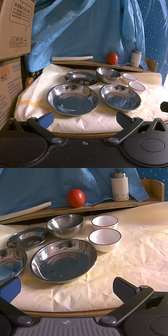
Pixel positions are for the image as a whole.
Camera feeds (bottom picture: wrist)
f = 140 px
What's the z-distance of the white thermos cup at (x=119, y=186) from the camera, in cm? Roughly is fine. 47cm
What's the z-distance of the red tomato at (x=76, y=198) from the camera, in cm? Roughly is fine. 49cm
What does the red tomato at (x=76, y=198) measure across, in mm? 71mm
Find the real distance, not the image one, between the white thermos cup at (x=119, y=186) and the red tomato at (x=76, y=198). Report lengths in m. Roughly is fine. 0.17m
